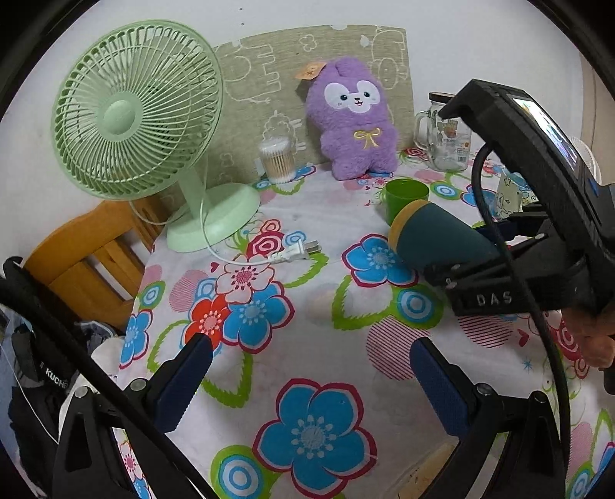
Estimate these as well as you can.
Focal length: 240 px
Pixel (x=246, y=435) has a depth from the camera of 140 mm.
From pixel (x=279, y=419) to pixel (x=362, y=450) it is 64 mm.
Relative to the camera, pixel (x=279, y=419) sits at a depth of 147 mm.
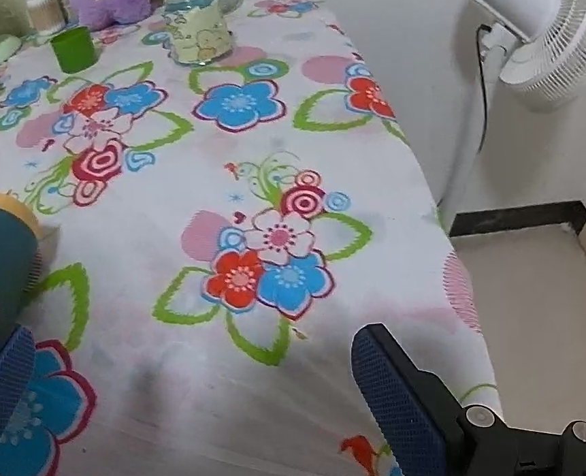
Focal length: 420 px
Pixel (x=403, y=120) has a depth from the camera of 833 mm.
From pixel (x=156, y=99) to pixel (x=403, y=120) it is 606 mm.
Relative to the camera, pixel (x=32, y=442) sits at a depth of 155 mm.
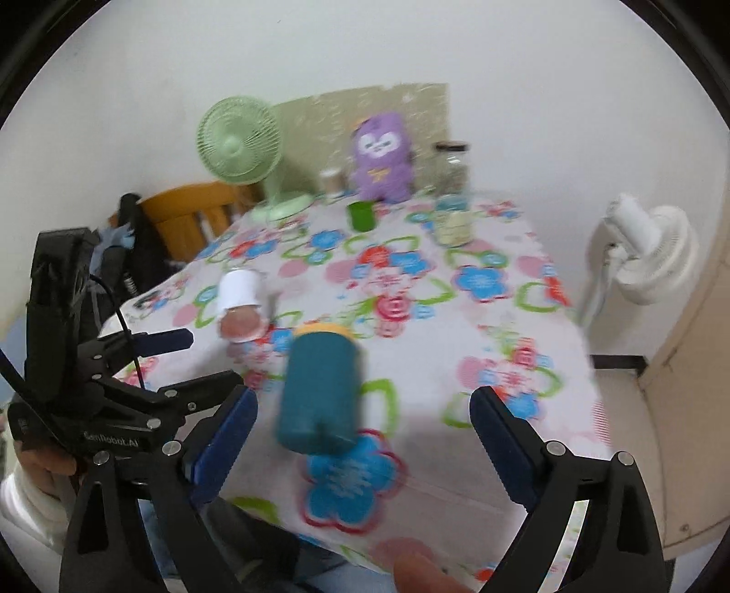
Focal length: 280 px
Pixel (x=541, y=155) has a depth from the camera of 511 mm.
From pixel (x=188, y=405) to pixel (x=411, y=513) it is 168 mm.
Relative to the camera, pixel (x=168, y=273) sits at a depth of 962 mm.
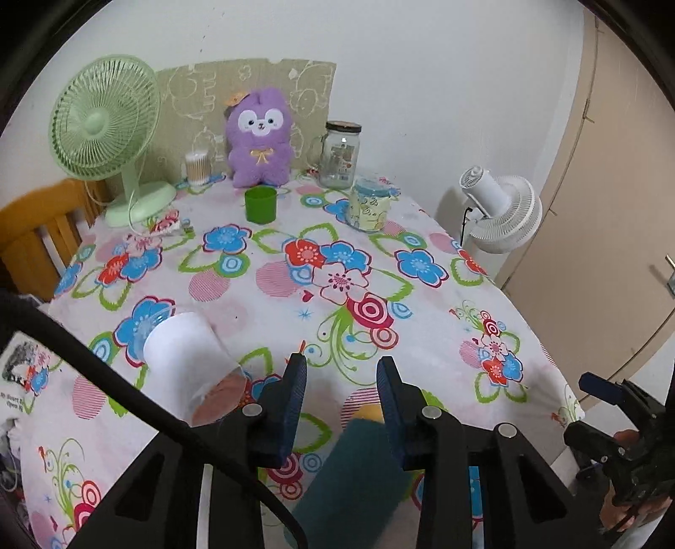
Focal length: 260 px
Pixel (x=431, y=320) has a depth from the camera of 290 mm.
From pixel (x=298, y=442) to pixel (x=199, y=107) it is 617 mm.
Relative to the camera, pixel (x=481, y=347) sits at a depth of 270 mm.
